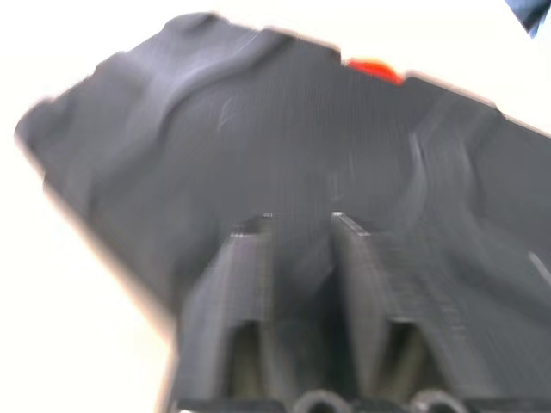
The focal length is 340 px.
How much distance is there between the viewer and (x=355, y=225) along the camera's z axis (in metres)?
0.09

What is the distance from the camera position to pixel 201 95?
0.545 ft

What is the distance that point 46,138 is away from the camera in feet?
0.56

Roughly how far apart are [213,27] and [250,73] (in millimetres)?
55

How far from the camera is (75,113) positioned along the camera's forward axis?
0.18 metres

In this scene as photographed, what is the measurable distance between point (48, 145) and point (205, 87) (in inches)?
3.32

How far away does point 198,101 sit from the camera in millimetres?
164

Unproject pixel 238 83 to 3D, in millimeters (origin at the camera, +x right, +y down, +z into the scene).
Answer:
(-18, -62, 170)

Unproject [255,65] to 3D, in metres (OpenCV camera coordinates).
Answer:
(-0.011, -0.074, 0.178)

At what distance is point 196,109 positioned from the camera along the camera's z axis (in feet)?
0.53

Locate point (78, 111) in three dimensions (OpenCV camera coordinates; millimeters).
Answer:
(-104, -51, 179)

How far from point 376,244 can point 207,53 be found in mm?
156

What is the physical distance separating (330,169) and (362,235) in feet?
0.19

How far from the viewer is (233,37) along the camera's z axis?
195 millimetres

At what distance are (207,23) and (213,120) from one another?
0.09 metres

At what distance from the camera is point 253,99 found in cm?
16.4

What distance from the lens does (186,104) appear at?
6.46 inches
